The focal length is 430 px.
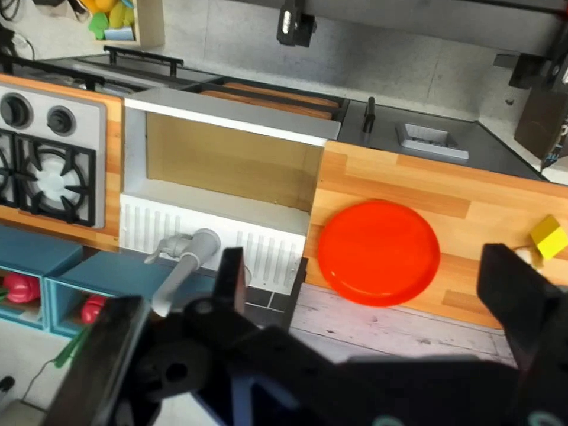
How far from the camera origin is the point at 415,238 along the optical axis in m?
0.664

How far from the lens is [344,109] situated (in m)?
1.042

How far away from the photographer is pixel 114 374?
8.8 cm

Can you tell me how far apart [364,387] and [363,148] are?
60.5cm

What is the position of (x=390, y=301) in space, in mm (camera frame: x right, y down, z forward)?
(172, 143, 697)

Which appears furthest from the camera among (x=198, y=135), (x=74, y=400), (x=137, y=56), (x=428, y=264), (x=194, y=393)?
(x=137, y=56)

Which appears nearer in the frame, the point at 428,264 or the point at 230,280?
the point at 230,280

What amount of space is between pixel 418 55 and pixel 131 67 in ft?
2.549

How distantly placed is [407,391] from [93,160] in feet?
2.510

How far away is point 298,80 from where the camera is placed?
127.1 cm

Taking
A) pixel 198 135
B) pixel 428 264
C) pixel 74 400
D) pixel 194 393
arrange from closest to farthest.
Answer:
pixel 74 400 < pixel 194 393 < pixel 428 264 < pixel 198 135

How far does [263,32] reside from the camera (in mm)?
1243

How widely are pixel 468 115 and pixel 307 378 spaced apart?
50.64 inches

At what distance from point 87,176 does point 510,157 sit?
2.472ft

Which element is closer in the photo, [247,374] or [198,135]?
[247,374]

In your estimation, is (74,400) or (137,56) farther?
(137,56)

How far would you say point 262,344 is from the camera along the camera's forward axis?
0.092m

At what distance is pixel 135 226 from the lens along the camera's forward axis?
31.57 inches

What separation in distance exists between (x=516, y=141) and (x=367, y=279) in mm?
727

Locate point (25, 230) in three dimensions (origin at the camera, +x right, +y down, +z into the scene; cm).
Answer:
(-48.7, 3.3, 82.7)

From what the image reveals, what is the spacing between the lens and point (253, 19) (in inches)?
48.65

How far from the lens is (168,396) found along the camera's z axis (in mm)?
114

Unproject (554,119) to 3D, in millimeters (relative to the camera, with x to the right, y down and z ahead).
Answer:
(597, -207, 949)
